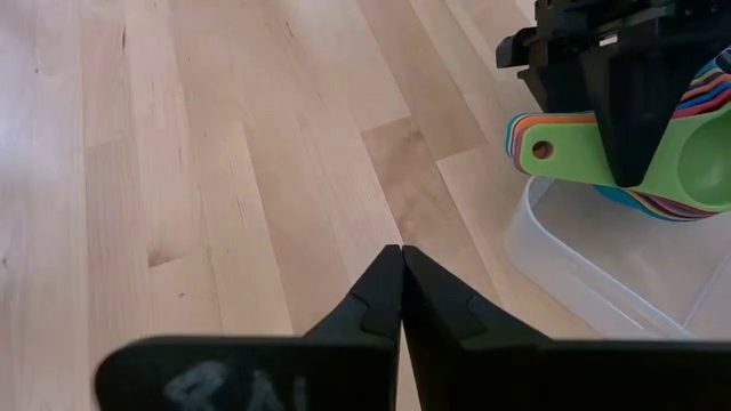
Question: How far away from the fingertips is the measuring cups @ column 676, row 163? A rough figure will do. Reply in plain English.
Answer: The distance separating the measuring cups @ column 676, row 163 from the fingertips is 0.17 m.

